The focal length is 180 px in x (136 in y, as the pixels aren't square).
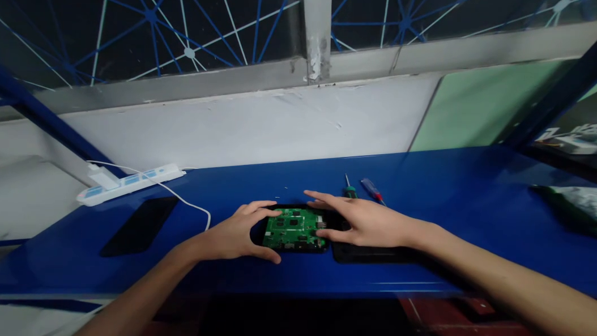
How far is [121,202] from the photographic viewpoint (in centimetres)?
42.8

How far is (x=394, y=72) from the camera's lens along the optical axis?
1.589ft

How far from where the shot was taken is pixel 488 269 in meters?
0.187

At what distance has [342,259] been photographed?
0.248 meters

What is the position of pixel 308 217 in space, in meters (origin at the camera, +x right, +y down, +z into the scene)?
(0.018, 0.118, 0.312)

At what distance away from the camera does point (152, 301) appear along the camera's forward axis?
0.557ft

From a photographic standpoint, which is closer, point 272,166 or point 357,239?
point 357,239

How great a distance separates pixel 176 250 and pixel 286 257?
14.4 centimetres

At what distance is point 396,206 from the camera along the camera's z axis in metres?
0.741

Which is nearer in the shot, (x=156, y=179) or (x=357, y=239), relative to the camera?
(x=357, y=239)

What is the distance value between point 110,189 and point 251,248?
46.9 centimetres

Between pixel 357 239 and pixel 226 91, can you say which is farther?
pixel 226 91

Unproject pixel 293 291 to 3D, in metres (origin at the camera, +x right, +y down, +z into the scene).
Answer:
(-0.007, 0.238, 0.242)

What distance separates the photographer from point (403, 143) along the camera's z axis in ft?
1.724

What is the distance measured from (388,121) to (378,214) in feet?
1.171

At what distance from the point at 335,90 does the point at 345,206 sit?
1.111 ft

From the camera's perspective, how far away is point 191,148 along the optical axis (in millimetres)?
495

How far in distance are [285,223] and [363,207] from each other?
0.138 meters

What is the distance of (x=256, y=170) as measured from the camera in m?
0.519

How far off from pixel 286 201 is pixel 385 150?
36.6cm

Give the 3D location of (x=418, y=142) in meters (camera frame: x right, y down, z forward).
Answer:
(0.333, -0.091, 0.524)
